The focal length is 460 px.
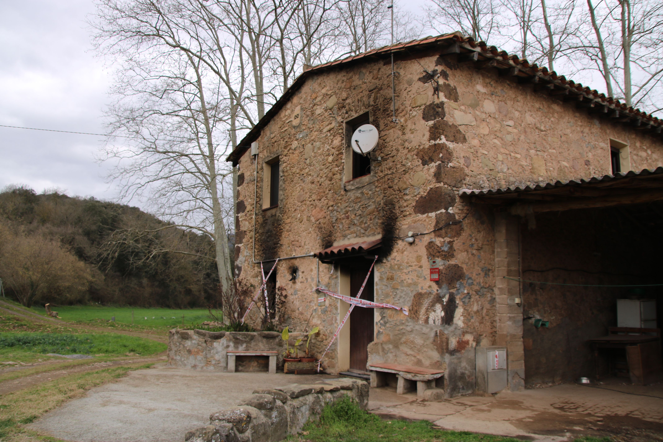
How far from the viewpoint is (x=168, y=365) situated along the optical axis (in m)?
8.95

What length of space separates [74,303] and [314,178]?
26.1m

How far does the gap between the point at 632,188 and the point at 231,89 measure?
49.1ft

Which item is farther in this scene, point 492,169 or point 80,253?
point 80,253

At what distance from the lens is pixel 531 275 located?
7.33 metres

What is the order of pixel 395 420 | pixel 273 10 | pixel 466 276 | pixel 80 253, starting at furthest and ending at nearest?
pixel 80 253
pixel 273 10
pixel 466 276
pixel 395 420

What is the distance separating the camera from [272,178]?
11.1 meters

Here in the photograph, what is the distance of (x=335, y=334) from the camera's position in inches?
328

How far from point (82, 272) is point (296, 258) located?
2253 cm

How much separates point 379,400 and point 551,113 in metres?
5.84

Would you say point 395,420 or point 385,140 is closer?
point 395,420

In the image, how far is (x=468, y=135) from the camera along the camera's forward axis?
7.06m

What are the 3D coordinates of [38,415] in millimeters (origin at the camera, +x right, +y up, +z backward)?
(-2901, -1923, -4590)

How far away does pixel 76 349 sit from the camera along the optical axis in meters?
11.4

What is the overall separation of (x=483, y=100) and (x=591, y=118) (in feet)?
10.6

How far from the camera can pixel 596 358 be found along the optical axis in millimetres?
8047

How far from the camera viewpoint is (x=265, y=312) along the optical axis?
1021 centimetres

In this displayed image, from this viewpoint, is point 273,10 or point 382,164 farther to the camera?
point 273,10

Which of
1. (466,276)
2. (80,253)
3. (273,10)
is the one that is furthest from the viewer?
(80,253)

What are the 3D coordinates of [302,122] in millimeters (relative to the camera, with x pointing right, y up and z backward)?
(-615, 2081, -9836)

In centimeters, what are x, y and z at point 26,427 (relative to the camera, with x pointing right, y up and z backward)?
(-275, -186, -418)

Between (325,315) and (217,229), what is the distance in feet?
32.0

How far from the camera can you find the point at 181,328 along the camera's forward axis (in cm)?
980
